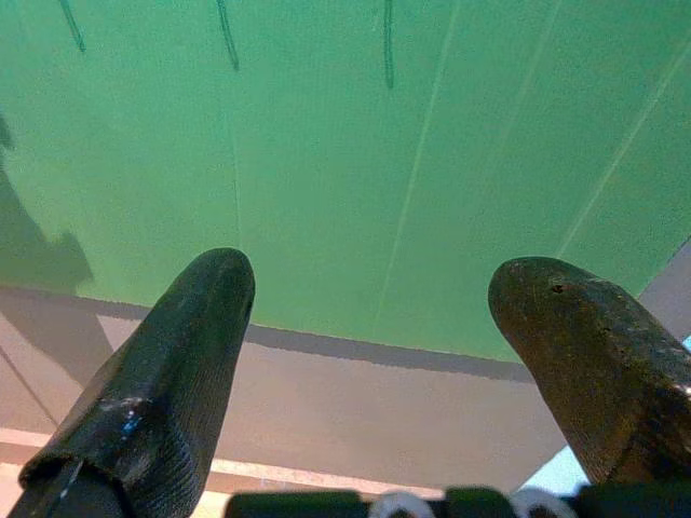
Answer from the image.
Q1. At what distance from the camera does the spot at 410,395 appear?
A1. about 49.9 centimetres

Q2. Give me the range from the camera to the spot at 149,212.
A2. about 34.1 centimetres

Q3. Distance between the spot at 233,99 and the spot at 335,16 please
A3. about 8.2 centimetres

